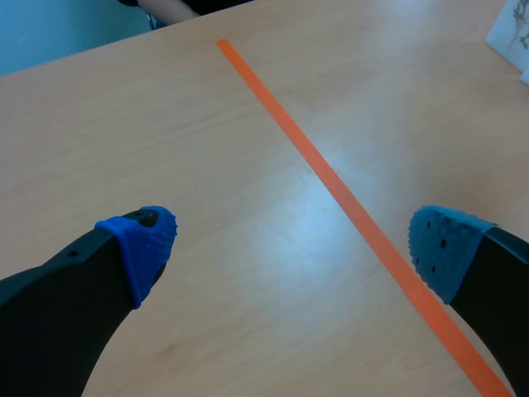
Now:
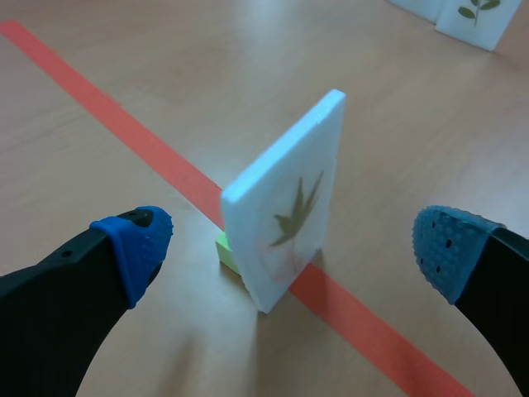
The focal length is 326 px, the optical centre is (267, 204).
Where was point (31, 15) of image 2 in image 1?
[240, 34]
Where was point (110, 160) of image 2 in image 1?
[275, 135]
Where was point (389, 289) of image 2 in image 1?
[402, 233]
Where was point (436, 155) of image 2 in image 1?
[467, 172]
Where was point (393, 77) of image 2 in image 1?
[464, 114]
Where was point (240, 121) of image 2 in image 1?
[350, 127]
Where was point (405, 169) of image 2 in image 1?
[441, 176]
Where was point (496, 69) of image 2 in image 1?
out of view
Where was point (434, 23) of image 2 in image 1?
[521, 72]
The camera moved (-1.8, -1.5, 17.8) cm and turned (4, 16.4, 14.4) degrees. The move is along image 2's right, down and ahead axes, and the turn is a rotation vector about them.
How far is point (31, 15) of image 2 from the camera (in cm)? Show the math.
Match in image 1: (240, 34)
Lens distortion: small
Without the rotation = (240, 34) rotated by (-4, -16.4, -14.4) degrees = (102, 73)
Parallax in x = 102 − 31 = 71 px
Pixels from centre = 102 − 267 = -165 px
Depth = (focal length × move right − pixels from centre × move ahead) / parallax = (326 × (-1.8) − (-165) × 17.8) / 71 = (-586.8 − (-2937)) / 71 = 2350.2 / 71 = 33.1 cm
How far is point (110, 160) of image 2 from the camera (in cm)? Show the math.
Match in image 1: (275, 135)
Lens distortion: small
Without the rotation = (275, 135) rotated by (-4, -16.4, -14.4) degrees = (166, 168)
Parallax in x = 166 − 110 = 56 px
Pixels from centre = 166 − 267 = -101 px
Depth = (focal length × move right − pixels from centre × move ahead) / parallax = (326 × (-1.8) − (-101) × 17.8) / 56 = (-586.8 − (-1797.8)) / 56 = 1211 / 56 = 21.6 cm
